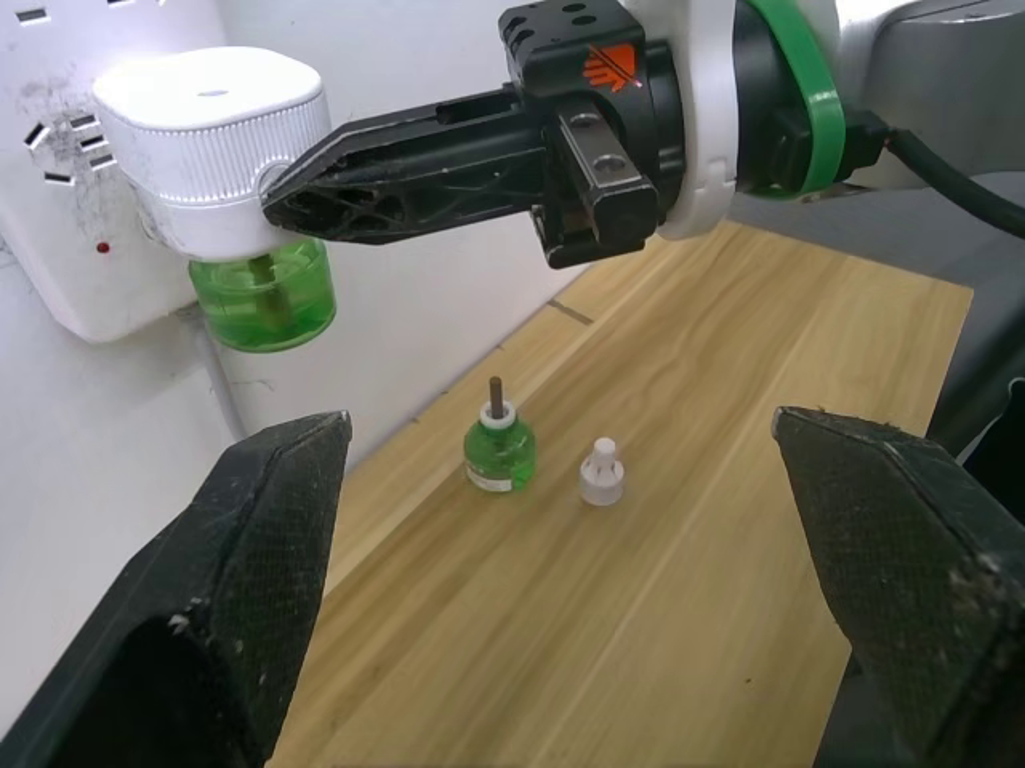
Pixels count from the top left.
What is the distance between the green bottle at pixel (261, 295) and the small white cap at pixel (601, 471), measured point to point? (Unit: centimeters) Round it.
Roughly 23cm
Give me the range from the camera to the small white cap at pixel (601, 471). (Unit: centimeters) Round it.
Roughly 38cm
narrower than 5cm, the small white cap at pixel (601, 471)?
Yes
